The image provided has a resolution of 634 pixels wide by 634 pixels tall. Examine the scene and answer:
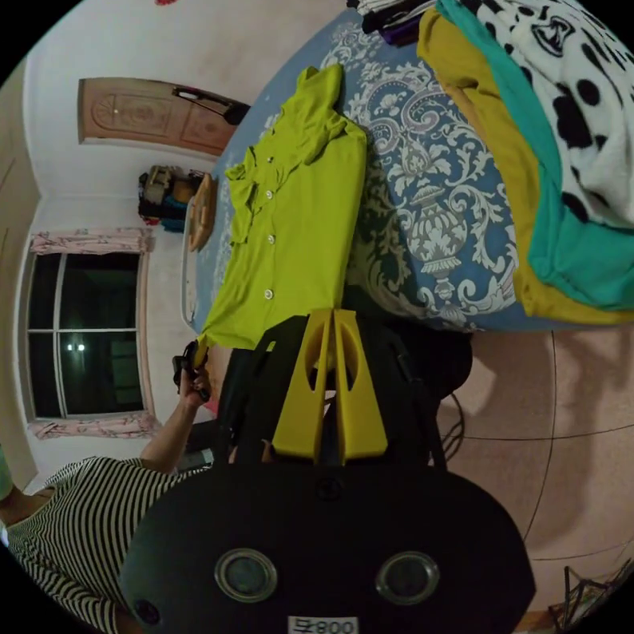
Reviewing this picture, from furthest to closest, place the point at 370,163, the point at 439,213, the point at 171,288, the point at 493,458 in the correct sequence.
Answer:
the point at 171,288 → the point at 493,458 → the point at 370,163 → the point at 439,213

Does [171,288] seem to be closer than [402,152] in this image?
No

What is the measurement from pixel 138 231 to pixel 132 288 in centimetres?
109.5

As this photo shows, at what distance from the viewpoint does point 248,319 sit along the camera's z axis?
708 mm

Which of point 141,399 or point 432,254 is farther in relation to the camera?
point 141,399

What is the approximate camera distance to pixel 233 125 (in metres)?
2.443

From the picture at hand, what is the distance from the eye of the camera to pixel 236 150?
969 millimetres

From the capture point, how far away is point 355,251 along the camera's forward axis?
36.3 centimetres

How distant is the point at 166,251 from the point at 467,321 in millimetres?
4830

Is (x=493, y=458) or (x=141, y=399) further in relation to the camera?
(x=141, y=399)

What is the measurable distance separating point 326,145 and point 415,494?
568mm

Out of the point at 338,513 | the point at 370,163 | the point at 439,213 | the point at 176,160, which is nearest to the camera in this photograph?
the point at 338,513

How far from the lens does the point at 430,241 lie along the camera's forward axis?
0.867 feet

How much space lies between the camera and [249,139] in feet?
2.765

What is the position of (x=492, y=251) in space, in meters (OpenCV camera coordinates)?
(0.200, -0.076, 0.202)

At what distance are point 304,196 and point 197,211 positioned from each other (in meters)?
1.274

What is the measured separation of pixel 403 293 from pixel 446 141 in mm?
238

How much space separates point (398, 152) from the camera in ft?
0.961

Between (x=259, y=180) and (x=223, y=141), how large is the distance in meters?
3.336

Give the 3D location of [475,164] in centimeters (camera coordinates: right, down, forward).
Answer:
(20.2, -19.9, 20.4)

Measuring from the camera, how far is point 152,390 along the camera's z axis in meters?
3.314

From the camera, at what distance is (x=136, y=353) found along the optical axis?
3448 millimetres

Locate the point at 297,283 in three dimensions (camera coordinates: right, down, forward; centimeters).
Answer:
(-4.3, -7.3, 48.9)
